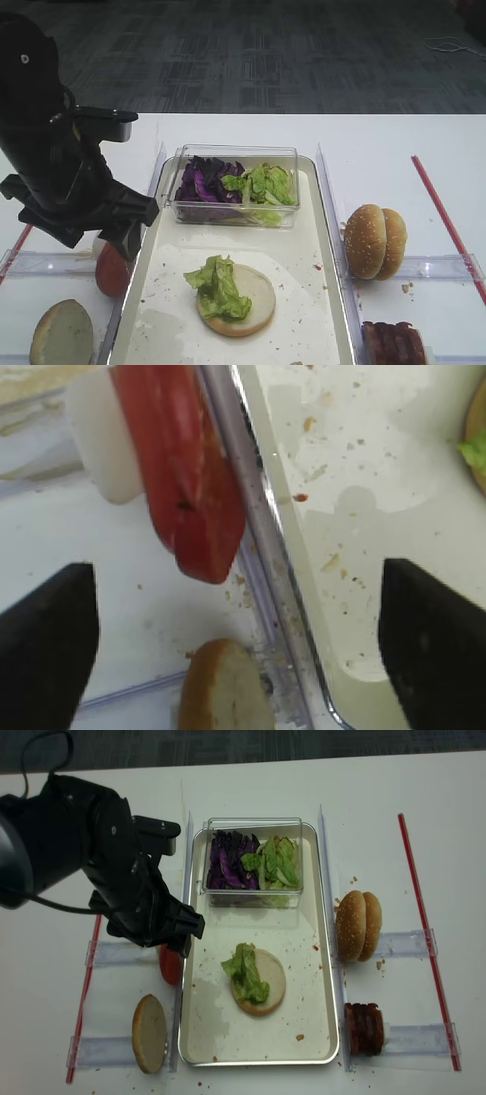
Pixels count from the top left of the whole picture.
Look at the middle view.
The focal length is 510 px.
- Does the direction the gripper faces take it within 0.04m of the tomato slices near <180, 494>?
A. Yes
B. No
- A
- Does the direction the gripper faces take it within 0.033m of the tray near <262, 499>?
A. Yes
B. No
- A
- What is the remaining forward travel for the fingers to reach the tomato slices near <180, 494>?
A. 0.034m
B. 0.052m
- A
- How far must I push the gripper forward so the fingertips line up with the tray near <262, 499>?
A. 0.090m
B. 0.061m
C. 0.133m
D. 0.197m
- A
